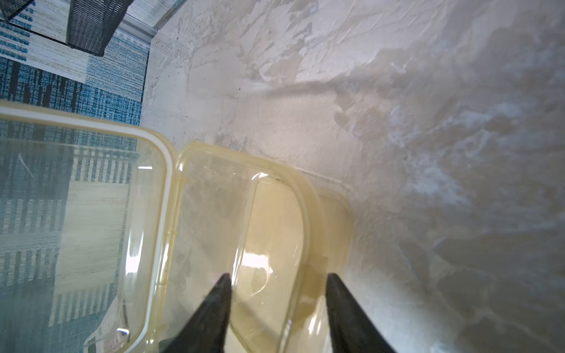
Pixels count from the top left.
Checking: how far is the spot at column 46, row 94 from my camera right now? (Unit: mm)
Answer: 418 millimetres
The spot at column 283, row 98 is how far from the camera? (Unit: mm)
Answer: 169 millimetres
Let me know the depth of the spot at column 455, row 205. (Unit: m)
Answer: 0.091 metres
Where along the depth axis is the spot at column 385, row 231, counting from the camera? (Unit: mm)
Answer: 109 millimetres
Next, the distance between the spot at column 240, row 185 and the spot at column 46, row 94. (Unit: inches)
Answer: 21.0 inches
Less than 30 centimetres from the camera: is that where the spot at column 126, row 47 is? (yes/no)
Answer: No
